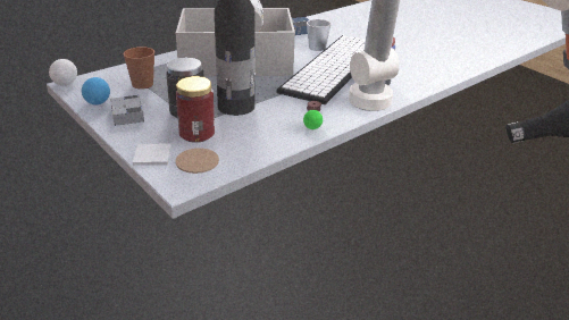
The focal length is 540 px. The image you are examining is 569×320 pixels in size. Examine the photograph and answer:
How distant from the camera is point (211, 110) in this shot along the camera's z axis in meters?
1.101

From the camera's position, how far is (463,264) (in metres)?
2.190

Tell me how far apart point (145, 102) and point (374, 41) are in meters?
0.547

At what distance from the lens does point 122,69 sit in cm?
142.3

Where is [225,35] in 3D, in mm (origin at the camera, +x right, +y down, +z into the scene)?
(-125, -262, 1120)

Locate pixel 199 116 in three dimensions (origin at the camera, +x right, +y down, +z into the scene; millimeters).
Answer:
(-173, -89, 1082)

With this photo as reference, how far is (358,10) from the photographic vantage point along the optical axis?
1.899 metres

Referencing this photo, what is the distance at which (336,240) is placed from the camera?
2284mm

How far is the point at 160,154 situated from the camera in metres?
1.063

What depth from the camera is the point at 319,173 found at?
269.3cm

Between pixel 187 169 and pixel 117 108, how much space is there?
27.4 centimetres

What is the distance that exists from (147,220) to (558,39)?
5.597 feet

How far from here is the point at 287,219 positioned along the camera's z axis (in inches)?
93.85

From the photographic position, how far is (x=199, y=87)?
3.491 ft

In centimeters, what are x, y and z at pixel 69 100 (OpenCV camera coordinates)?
(-51.5, -14.3, 126.5)
